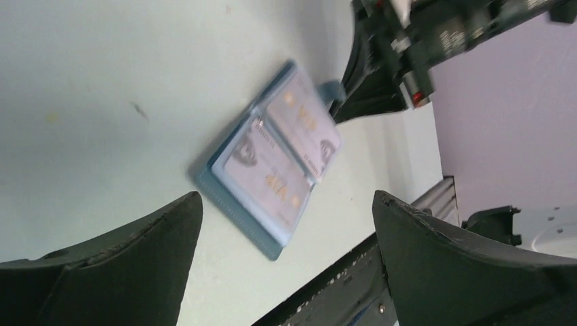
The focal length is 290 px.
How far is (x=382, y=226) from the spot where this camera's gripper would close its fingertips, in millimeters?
48

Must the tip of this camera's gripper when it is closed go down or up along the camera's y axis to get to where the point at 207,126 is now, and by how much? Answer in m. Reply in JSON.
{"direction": "up", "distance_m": 0.045}

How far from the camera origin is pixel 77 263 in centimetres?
6.4

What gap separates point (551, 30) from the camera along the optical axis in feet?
1.765

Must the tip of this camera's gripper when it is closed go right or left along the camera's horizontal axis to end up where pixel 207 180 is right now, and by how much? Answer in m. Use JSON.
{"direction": "left", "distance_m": 0.056}

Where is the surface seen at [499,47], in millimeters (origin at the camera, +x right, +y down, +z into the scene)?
(426, -238, 588)

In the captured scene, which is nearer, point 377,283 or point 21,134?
point 21,134

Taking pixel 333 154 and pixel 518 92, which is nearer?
pixel 333 154

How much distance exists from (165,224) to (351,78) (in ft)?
0.731

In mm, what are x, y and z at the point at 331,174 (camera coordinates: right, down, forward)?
(46, 11, 322)

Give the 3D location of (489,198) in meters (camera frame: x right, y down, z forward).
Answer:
(0.449, 0.078, 0.652)

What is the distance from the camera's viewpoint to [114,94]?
167 mm

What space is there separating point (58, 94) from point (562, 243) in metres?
0.448

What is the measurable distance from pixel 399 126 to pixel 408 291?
1.338ft

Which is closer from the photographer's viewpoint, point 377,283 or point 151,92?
point 151,92

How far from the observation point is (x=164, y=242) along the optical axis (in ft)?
0.342

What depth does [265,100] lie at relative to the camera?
248 millimetres

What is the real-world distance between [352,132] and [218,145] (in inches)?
7.77

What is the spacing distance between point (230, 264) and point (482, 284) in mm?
180

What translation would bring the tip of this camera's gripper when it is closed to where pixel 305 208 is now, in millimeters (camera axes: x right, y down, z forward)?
(15, 23, 118)

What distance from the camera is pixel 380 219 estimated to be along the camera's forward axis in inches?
5.41

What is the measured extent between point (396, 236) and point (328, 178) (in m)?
0.201

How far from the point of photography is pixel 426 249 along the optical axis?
0.300ft

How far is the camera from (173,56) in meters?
0.196

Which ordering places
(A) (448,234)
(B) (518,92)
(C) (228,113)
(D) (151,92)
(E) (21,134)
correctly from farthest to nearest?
(B) (518,92) > (C) (228,113) > (D) (151,92) > (E) (21,134) > (A) (448,234)

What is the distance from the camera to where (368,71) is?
250mm

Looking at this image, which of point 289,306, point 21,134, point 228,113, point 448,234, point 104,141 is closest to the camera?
point 448,234
